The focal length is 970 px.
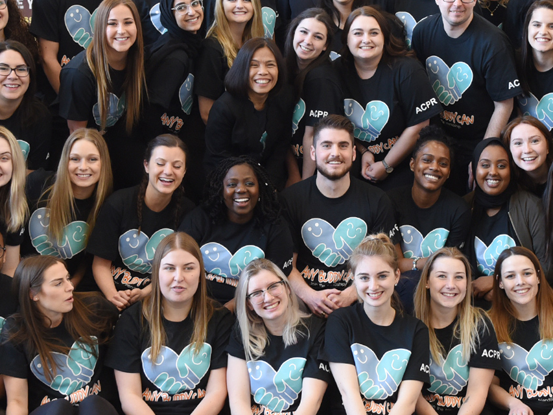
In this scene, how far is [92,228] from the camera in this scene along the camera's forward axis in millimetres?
3228

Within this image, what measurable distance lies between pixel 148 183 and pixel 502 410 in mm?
1338

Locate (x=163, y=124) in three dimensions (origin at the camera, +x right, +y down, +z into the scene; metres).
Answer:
(-0.41, -0.30, 3.59)

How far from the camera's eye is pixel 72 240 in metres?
3.22

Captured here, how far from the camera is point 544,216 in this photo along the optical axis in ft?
10.4

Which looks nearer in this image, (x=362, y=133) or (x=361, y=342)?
(x=361, y=342)

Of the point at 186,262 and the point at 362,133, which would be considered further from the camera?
the point at 362,133

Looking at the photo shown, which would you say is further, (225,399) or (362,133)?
(362,133)

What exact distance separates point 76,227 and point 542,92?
1.76 meters

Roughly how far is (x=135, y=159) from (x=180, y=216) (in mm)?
395

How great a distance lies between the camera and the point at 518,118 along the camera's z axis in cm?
329

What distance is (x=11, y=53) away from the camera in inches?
130

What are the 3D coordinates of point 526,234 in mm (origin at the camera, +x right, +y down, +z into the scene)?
(823, 88, 3178)

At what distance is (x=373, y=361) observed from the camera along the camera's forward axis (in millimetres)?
2826

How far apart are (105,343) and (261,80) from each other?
1.03 meters

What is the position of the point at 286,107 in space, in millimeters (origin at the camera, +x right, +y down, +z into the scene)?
(36, -360, 3491)

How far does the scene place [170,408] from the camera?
9.54 ft

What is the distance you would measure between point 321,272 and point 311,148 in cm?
49

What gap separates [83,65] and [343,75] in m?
0.93

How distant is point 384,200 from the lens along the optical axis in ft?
10.7

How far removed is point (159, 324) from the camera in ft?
9.50
